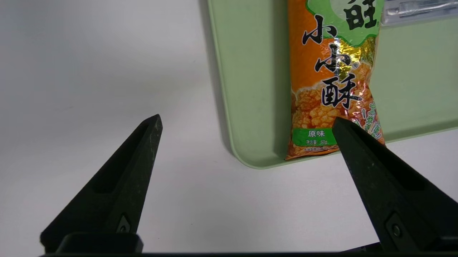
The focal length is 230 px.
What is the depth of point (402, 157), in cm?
27.9
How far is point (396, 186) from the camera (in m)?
0.076
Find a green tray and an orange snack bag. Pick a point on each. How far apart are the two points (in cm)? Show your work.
Green tray: at (414, 85), depth ≈ 26.1 cm
Orange snack bag: at (334, 28), depth ≈ 18.8 cm
Gap in the image plane ≈ 12.9 cm
Depth gap = 26.1 - 18.8 = 7.3 cm
Total distance = sqrt(gap in the image plane^2 + depth gap^2) = sqrt(12.9^2 + 7.3^2) = 14.8 cm
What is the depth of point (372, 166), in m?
0.088
